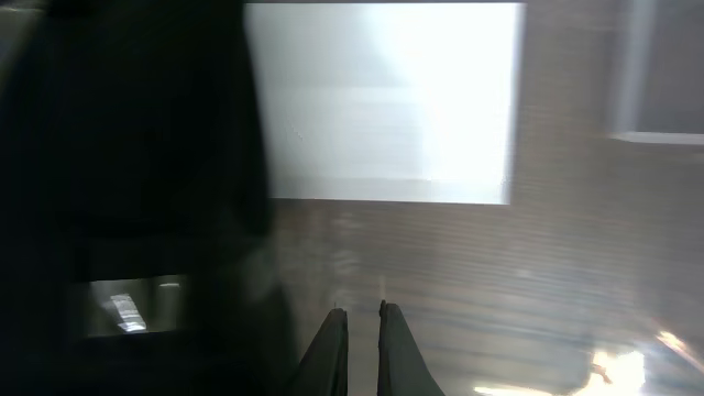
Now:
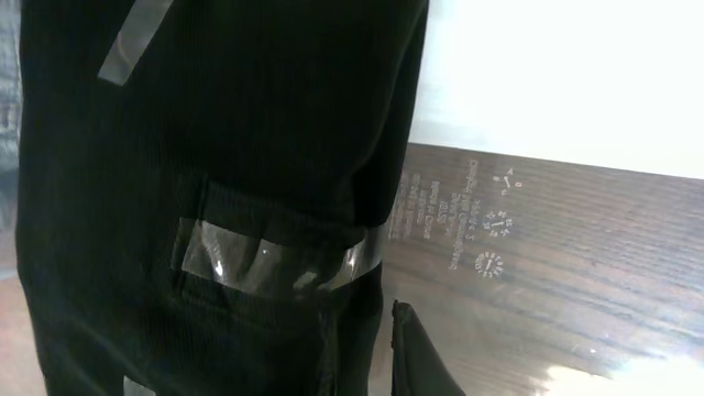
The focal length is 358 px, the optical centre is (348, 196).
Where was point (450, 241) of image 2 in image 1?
[309, 283]
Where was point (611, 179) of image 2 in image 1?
[428, 211]
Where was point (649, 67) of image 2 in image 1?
[436, 119]
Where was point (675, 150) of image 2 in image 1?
[468, 181]
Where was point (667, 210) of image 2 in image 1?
[473, 230]
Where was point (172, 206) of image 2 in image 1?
out of view
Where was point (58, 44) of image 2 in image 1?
out of view
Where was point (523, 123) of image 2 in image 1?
[351, 171]
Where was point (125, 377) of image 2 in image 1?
out of view
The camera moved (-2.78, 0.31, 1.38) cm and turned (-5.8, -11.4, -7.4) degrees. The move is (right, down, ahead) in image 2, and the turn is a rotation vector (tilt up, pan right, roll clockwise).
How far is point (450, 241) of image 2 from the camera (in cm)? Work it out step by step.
Match in image 1: (309, 283)
Lens distortion: small
Without the rotation = (309, 283) rotated by (5.8, 11.4, 7.4) degrees = (372, 244)
Disparity in x = 372 - 450 = -78 px
Pixels from centre = 372 - 348 = 24 px
Depth = (focal length * move right - pixels from centre * move ahead) / disparity = (358 * (-2.78) - 24 * 1.38) / (-78) = (-995.24 - 33.12) / (-78) = -1028.36 / (-78) = 13.2 cm
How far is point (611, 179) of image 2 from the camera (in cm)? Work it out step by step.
Match in image 1: (428, 211)
Lens distortion: small
Without the rotation = (428, 211) rotated by (5.8, 11.4, 7.4) degrees = (507, 190)
Disparity in x = 507 - 611 = -104 px
Pixels from centre = 507 - 348 = 159 px
Depth = (focal length * move right - pixels from centre * move ahead) / disparity = (358 * (-2.78) - 159 * 1.38) / (-104) = (-995.24 - 219.42) / (-104) = -1214.66 / (-104) = 11.7 cm
